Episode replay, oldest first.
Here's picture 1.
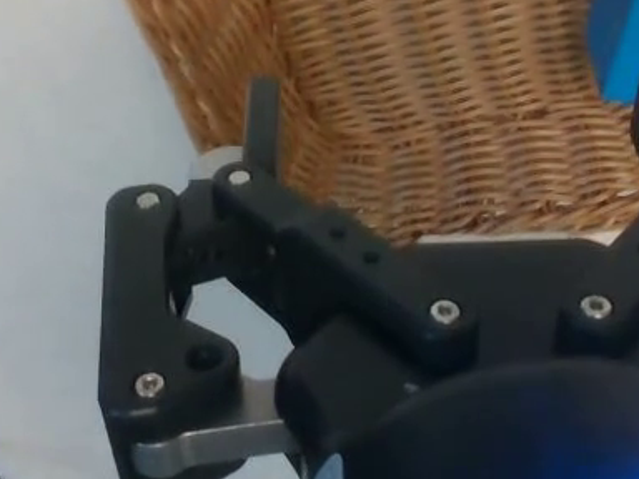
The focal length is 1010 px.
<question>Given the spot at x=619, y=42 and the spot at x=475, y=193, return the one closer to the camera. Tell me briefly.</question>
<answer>The spot at x=619, y=42 is nearer.</answer>
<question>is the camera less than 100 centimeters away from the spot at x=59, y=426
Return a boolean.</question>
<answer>true</answer>
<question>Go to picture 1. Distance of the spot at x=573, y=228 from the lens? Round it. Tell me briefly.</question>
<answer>41 centimeters, roughly.</answer>
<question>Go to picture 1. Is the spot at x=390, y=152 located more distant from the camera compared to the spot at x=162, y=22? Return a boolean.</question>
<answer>true</answer>
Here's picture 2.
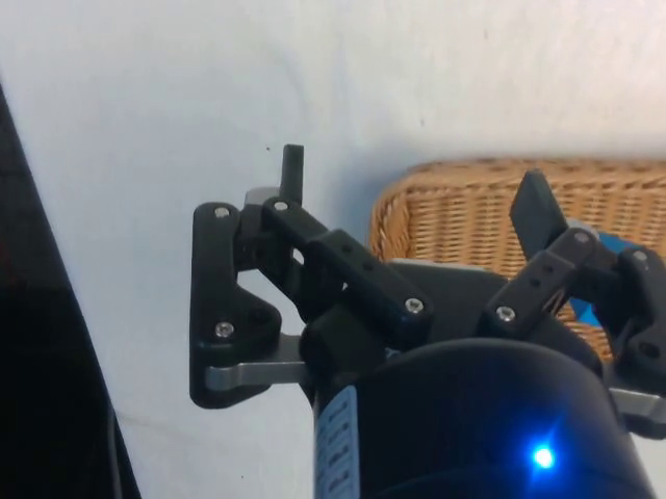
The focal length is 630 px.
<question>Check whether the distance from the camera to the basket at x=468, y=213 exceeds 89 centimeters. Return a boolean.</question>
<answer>false</answer>
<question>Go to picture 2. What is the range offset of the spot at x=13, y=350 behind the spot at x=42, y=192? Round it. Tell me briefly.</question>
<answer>By about 94 centimeters.</answer>
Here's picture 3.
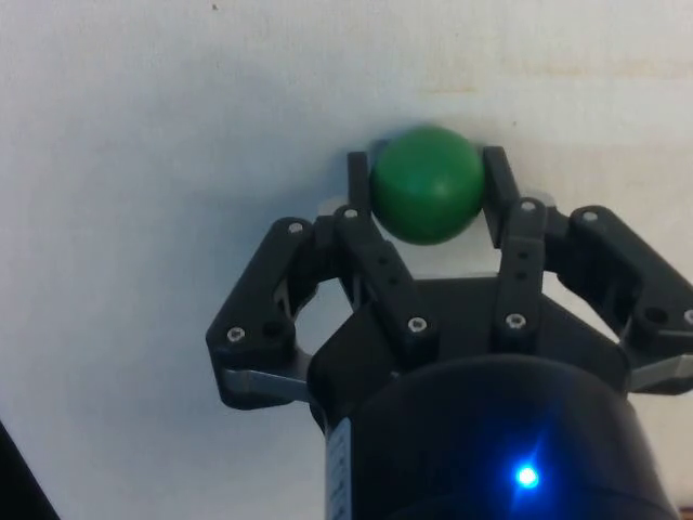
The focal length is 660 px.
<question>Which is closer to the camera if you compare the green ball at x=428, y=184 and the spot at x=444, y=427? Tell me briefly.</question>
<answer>The closer one is the spot at x=444, y=427.</answer>
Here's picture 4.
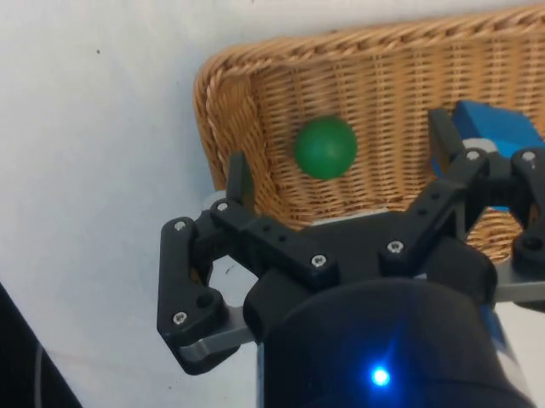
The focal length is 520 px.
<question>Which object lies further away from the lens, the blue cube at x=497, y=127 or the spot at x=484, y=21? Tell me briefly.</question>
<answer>The blue cube at x=497, y=127 is the more distant one.</answer>
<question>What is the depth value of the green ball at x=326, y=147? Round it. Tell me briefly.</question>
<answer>Roughly 35 centimeters.</answer>
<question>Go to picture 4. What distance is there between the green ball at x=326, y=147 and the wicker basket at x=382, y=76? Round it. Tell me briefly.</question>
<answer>The distance is about 6 centimeters.</answer>
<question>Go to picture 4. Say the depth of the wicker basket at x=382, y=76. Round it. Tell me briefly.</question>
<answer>Estimated at 35 centimeters.</answer>
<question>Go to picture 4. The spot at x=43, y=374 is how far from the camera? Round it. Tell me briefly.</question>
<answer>About 59 centimeters from the camera.</answer>
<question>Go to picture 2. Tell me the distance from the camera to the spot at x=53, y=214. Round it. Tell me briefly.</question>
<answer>Roughly 50 centimeters.</answer>
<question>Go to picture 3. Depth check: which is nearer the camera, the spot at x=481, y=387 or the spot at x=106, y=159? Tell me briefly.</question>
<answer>The closer one is the spot at x=481, y=387.</answer>
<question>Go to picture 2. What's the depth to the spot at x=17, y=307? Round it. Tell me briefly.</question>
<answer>Estimated at 154 centimeters.</answer>
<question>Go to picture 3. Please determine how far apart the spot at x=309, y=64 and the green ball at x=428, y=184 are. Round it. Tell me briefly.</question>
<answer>Close to 7 centimeters.</answer>
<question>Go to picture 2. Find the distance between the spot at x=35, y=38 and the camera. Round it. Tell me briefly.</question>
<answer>I'd estimate 42 centimeters.</answer>
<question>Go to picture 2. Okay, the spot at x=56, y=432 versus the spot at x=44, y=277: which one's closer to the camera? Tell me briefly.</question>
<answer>Going with the spot at x=56, y=432.</answer>
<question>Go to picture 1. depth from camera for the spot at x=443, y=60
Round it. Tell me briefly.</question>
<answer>Around 41 centimeters.</answer>
